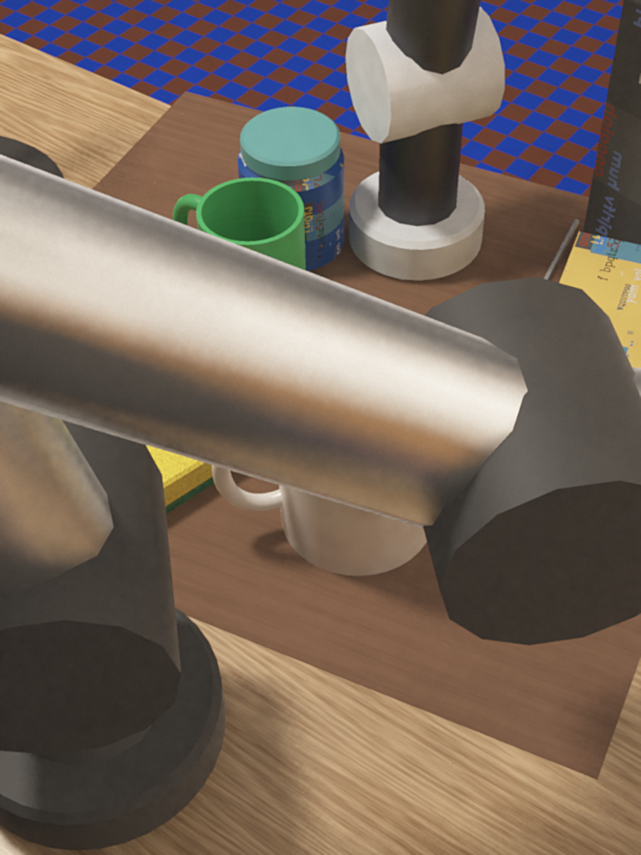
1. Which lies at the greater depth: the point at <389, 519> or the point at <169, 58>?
Farther: the point at <169, 58>
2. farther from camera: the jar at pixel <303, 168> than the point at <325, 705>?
Yes
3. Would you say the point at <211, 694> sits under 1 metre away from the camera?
Yes
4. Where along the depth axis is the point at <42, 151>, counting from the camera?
Close to 1.000 metres.
